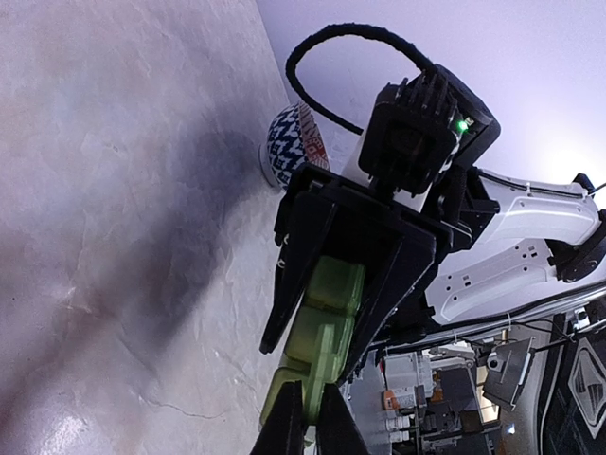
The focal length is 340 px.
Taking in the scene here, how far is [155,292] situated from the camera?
0.153 m

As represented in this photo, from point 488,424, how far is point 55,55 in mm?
4216

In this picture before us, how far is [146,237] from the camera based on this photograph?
0.155 metres

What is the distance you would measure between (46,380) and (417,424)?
4.125 meters

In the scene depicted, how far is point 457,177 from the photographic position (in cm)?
23.3

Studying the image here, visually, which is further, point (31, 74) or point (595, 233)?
point (595, 233)

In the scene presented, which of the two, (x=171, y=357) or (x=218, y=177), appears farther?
(x=218, y=177)

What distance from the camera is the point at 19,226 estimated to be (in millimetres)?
87

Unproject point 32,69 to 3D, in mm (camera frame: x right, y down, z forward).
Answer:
(-113, -66, 95)

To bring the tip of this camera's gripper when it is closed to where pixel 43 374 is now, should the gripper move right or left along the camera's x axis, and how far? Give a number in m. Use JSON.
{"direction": "left", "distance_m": 0.090}

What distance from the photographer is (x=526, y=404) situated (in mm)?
3822

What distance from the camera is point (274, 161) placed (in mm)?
315

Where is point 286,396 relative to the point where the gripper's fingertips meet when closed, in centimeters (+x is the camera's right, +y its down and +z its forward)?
(-0.6, -0.6, -1.3)

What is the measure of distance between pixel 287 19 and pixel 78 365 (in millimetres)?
638

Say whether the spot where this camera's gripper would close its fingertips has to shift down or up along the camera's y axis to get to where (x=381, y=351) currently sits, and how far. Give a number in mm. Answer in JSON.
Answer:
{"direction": "down", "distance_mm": 257}

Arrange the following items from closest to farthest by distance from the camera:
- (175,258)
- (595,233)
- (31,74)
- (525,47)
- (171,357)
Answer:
(31,74) < (171,357) < (175,258) < (595,233) < (525,47)

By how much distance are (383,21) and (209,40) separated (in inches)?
15.87

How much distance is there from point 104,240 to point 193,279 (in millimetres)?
67

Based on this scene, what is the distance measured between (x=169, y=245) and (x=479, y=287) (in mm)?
386

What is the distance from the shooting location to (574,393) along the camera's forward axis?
2806mm

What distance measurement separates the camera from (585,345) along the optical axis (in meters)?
2.773

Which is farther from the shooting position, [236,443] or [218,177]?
[218,177]

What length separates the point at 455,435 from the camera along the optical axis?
9.516 ft

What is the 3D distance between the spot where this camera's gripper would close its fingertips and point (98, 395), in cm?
8.2

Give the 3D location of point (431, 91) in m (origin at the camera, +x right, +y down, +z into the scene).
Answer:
(0.047, -0.050, 0.110)

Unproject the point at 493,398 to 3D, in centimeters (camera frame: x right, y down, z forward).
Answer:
(53.2, 47.8, 75.2)

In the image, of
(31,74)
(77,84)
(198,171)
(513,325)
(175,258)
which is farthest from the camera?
(513,325)
